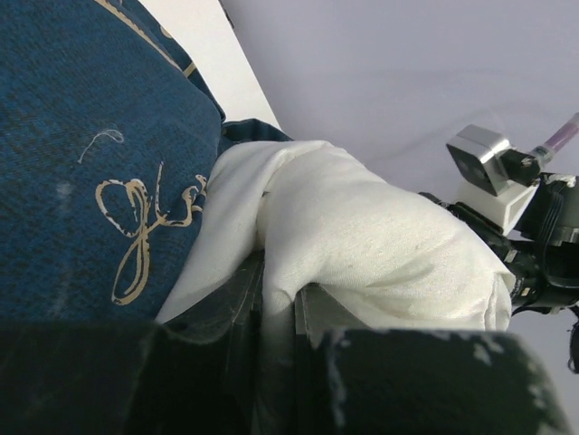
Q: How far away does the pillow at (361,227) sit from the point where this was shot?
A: About 10.7 cm.
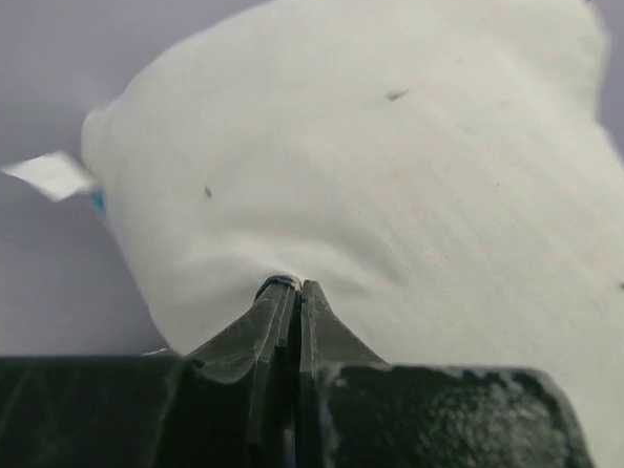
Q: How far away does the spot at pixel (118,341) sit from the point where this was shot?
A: About 51.3 cm.
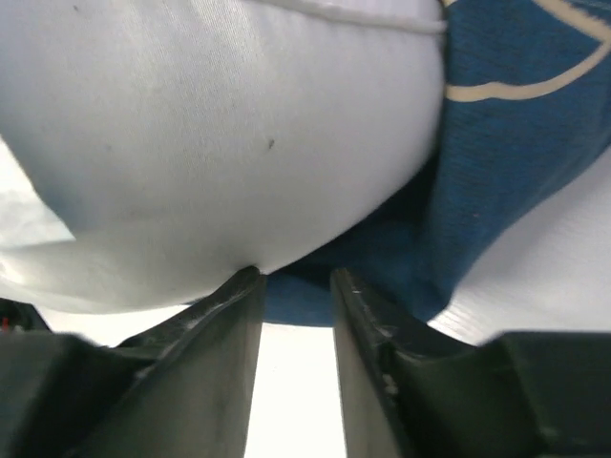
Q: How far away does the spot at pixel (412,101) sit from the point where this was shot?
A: About 11.7 cm.
